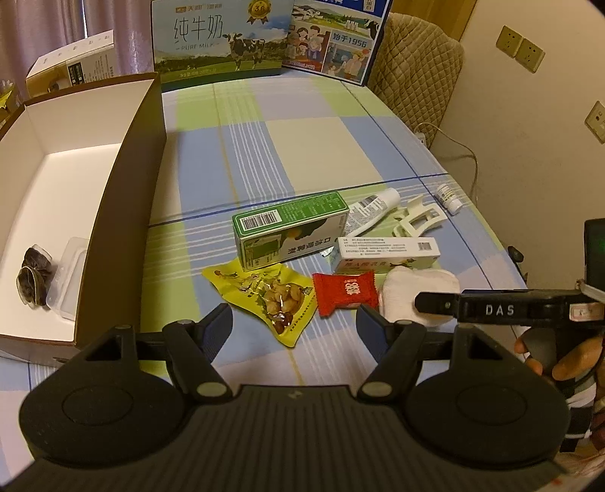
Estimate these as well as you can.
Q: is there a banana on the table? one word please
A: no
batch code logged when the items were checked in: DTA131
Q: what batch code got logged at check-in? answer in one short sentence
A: the batch code logged was DTA131.
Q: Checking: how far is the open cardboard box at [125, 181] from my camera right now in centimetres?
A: Roughly 20.7 centimetres
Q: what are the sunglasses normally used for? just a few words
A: shielding eyes from the sun
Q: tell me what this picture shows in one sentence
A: a gripper is over a table with a plaid cloth, holding snack packets, small cartons, a white tube and a folded white cloth, with a big open box on the left.
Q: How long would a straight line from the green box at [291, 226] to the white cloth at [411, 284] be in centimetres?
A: Roughly 12.6 centimetres
